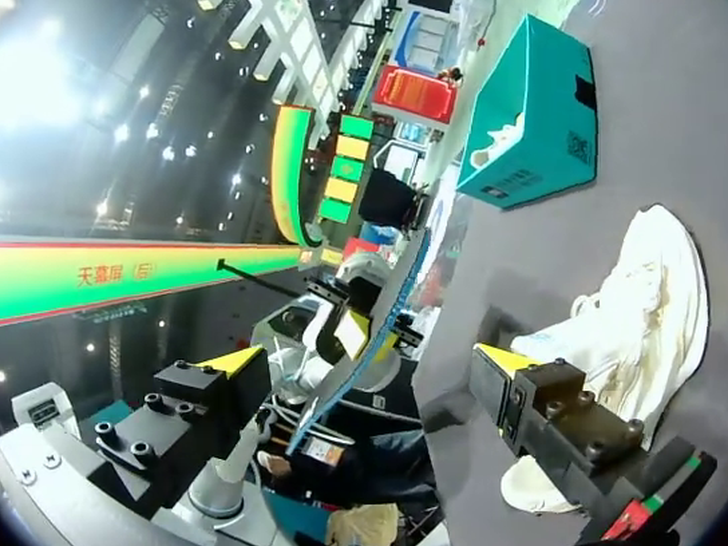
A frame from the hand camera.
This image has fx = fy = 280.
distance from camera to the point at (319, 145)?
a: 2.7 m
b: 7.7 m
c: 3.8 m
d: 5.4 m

b

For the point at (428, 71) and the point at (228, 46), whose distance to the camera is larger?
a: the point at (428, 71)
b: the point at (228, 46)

a

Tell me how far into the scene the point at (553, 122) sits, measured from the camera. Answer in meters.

0.3 m

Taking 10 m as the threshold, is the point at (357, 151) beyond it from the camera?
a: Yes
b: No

b

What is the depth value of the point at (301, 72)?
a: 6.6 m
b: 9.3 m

a

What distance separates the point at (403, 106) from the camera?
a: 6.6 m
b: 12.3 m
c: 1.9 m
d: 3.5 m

a

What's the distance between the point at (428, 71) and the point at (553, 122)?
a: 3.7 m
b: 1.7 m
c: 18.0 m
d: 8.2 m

d

